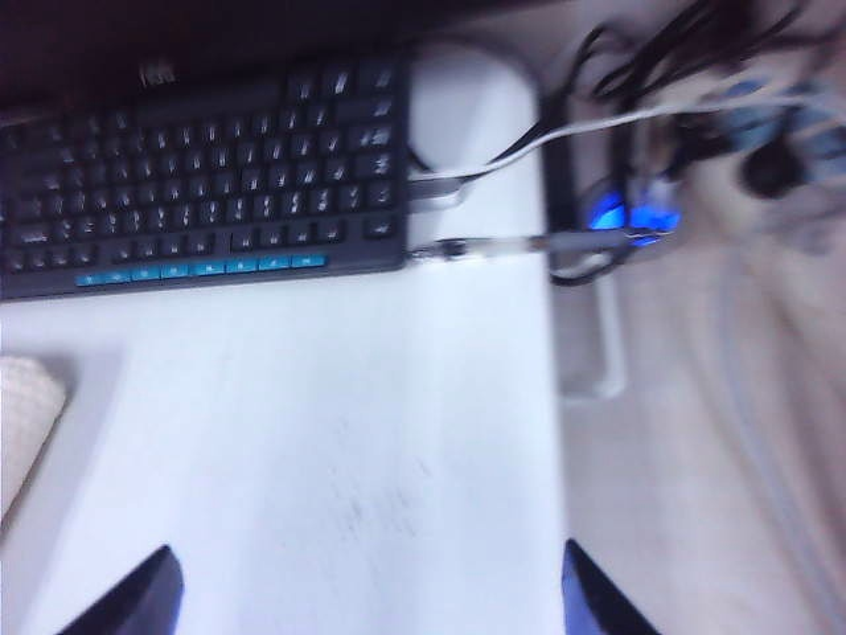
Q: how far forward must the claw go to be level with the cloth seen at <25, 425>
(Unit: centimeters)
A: 18.9 cm
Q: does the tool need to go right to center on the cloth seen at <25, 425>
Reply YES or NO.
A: NO
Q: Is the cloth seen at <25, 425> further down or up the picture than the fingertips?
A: up
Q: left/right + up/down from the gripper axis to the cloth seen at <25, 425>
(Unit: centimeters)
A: 22.1 cm to the left, then 14.7 cm down
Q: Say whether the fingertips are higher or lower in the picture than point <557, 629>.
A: higher
